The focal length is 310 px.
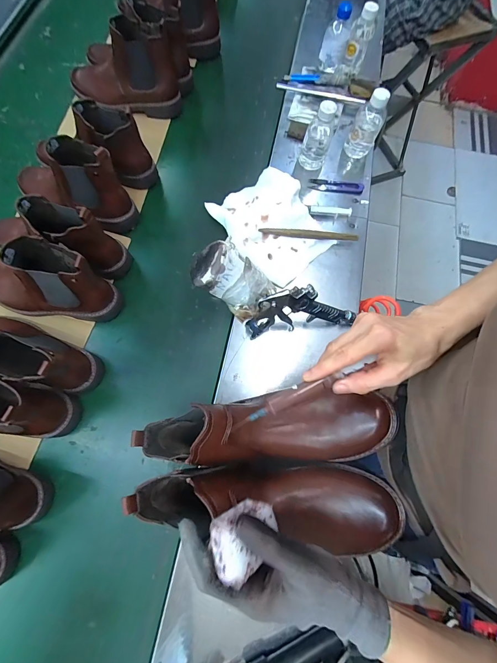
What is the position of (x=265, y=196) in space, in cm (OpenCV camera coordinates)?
(3.5, -27.8, 61.4)

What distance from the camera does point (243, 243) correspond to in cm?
60.2

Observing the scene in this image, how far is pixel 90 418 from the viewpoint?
1.777ft

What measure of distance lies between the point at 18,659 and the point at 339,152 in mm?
1065

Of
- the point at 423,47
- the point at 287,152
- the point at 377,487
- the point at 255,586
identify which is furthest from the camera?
the point at 423,47

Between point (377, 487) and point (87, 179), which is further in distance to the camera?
point (87, 179)

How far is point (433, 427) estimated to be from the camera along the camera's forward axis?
1.003ft

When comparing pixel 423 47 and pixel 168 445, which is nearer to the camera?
pixel 168 445

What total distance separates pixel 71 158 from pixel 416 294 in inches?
61.04

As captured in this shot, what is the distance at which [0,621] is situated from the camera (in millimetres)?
450

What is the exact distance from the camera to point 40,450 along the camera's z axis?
525 mm

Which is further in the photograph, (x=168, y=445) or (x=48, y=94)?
(x=48, y=94)

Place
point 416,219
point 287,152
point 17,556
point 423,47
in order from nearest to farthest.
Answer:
1. point 17,556
2. point 287,152
3. point 423,47
4. point 416,219

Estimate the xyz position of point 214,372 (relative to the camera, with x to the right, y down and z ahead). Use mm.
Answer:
(-65, 75, 573)

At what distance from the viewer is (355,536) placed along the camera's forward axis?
13.62 inches

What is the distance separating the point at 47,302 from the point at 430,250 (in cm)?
173.6

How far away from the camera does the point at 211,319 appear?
587 millimetres

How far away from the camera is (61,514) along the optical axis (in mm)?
499

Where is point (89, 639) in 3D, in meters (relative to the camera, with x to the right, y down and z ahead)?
(-0.228, 0.439, 0.456)

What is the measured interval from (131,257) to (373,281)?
1.306 metres

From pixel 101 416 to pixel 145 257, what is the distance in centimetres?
31.5

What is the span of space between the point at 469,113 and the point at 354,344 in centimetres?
251.0

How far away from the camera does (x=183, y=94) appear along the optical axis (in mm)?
734
